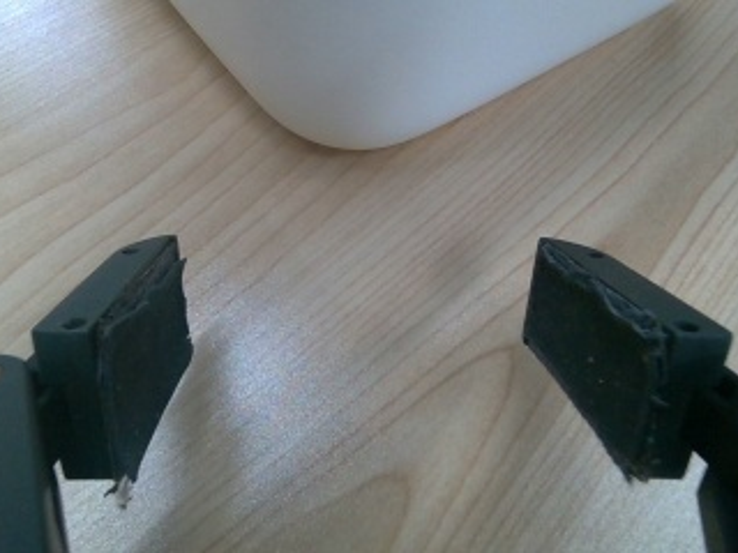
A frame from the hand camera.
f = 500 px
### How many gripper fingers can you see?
There are two gripper fingers in view.

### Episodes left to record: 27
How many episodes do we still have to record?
27 episodes

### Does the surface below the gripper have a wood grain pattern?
Yes, it does.

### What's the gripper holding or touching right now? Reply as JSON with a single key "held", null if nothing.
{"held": null}

### Which one is deeper in the image, the bin @ 390,70 or the point at 88,56? Reply in plain English.
Comparing the bin @ 390,70 and the point at 88,56, the more distant object is the point at 88,56.

### For this image, is the camera closer to the point at 503,383 or not, when compared with the point at 630,319?
No.

